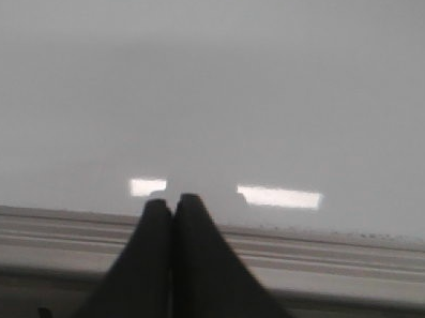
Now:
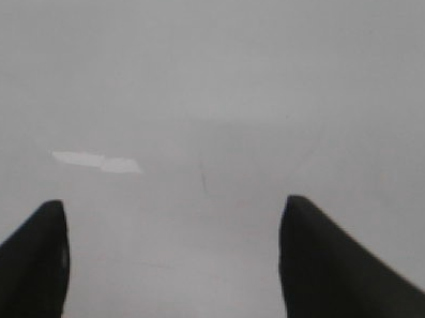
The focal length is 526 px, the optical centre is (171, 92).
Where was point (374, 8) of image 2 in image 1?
out of view
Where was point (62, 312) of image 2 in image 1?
on the gripper
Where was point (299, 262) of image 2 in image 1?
on the gripper
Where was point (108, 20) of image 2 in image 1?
out of view
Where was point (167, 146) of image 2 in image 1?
out of view
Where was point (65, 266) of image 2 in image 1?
on the gripper
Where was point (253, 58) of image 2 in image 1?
out of view
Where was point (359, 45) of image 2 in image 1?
out of view
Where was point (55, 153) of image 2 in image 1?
out of view
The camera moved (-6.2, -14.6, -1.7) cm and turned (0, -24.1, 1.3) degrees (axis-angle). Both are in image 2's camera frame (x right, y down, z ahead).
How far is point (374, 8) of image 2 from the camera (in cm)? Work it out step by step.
Same point in image 1: out of view, so can't triangulate
Depth by eye ≈ 21.8 cm
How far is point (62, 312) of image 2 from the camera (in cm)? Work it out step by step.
Same point in image 1: it moves with the camera, so can't triangulate
Depth by eye ≈ 10.3 cm
